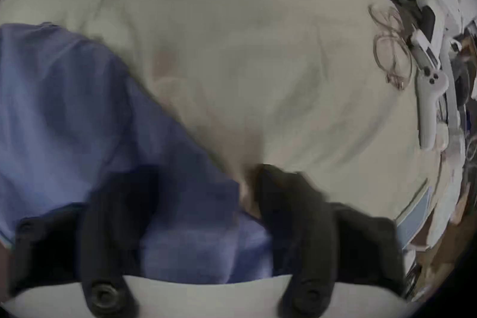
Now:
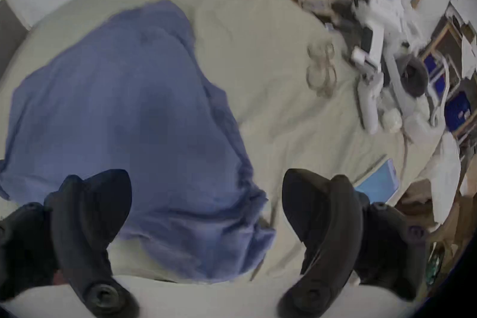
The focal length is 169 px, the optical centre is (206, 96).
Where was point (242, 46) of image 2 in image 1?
out of view
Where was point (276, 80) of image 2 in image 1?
[338, 45]
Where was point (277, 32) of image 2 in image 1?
out of view
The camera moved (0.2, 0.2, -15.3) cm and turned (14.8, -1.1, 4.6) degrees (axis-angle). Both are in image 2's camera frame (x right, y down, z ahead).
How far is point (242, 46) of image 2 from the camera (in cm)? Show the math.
Match in image 1: out of view, so can't triangulate
Depth ≈ 33.4 cm
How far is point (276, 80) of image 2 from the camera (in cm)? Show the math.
Match in image 1: (338, 45)
Lens distortion: too large to triangulate
Depth ≈ 28.8 cm
